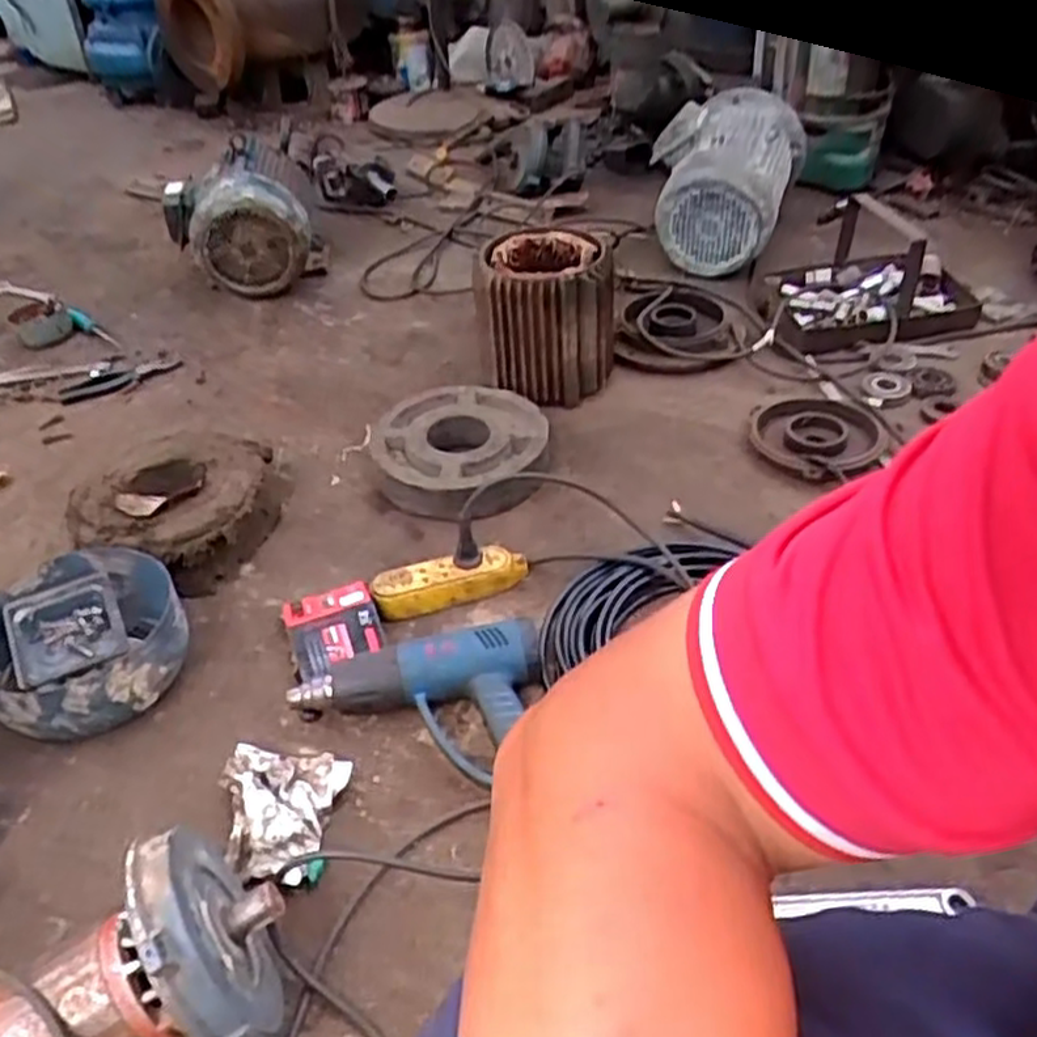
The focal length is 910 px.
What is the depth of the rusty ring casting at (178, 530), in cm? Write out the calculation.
Edges: (65, 514), (281, 514)
Real span ≈ 28.9 cm
Span in the image = 281 - 65 = 216 px
Distance = focal length × real span / span in the image = 910 × 28.9 / 216 = 121.8 cm
